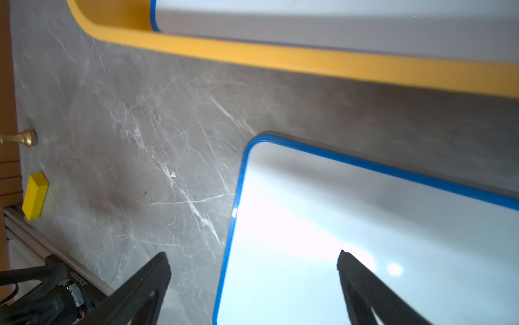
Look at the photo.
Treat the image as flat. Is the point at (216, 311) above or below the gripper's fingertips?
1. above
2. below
2
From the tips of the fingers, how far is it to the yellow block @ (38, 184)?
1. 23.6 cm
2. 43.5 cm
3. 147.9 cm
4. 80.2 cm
2
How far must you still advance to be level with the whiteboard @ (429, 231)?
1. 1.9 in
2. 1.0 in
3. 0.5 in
2
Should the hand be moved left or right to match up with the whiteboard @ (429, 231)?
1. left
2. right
2
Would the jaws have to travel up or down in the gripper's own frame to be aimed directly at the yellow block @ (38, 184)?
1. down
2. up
1
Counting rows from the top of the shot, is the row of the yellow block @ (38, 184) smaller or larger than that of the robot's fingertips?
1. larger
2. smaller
2
